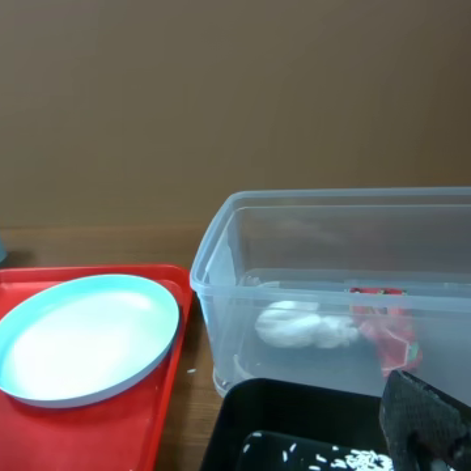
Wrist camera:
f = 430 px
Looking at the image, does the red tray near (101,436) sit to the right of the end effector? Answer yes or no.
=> no
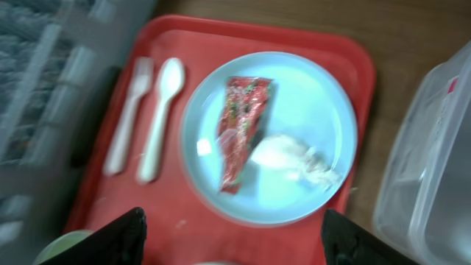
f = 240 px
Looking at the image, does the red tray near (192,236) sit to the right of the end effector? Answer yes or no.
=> no
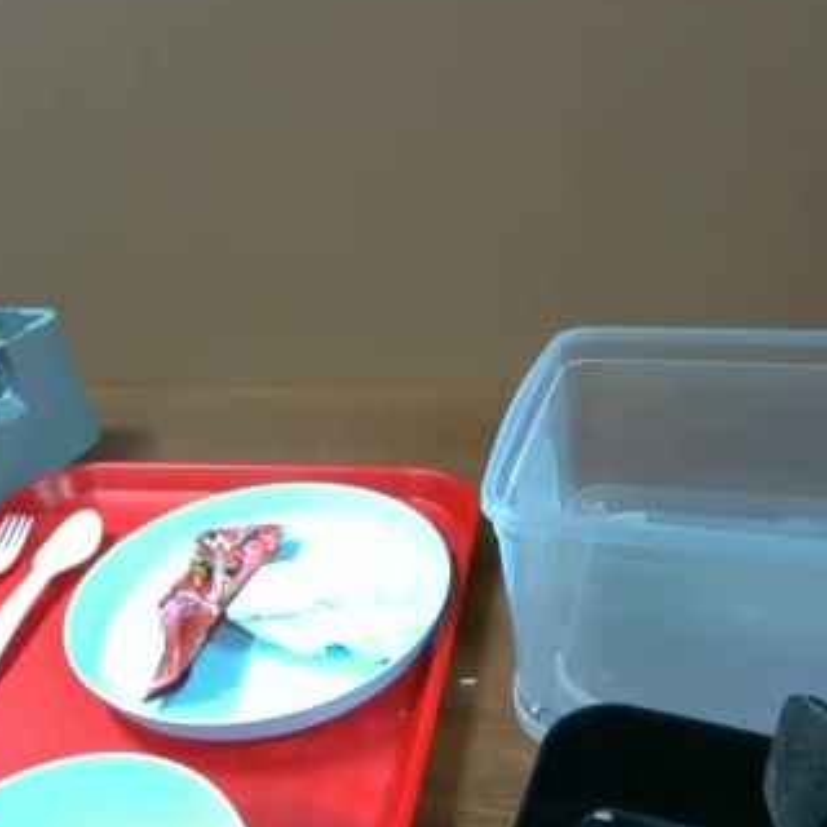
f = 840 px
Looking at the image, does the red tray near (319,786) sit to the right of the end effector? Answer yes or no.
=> no
